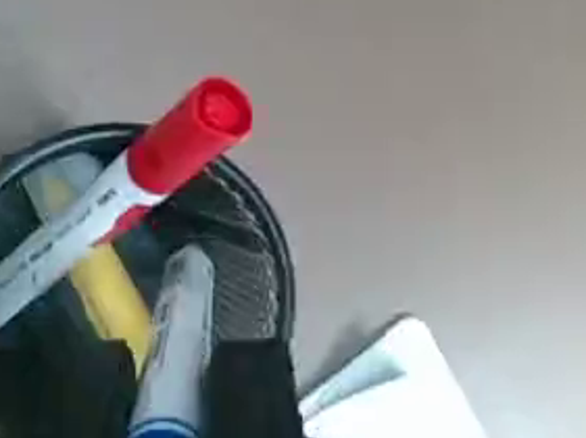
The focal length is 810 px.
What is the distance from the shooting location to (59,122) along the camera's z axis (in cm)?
27.8

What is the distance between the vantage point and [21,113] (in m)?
0.272

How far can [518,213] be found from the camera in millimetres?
362

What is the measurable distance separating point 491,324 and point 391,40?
12.9 cm

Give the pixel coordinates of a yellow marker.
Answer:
[99,278]

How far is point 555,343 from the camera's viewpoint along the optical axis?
1.229 feet

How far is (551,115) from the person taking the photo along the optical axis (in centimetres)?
36.5

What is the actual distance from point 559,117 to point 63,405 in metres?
0.298

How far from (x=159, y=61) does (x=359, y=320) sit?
131mm

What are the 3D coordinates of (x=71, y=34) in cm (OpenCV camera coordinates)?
(-7.9, -6.6, 27.7)

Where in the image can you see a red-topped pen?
(180, 153)

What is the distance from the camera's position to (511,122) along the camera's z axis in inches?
14.05

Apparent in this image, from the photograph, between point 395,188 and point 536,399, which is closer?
point 395,188

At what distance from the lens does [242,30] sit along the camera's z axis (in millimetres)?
303

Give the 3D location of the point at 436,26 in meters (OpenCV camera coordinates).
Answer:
(0.060, -0.081, 0.338)

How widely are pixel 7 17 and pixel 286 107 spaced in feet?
0.360

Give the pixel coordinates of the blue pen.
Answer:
(167,382)

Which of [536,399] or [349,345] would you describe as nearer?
[349,345]

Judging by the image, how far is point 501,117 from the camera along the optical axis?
35.5 centimetres
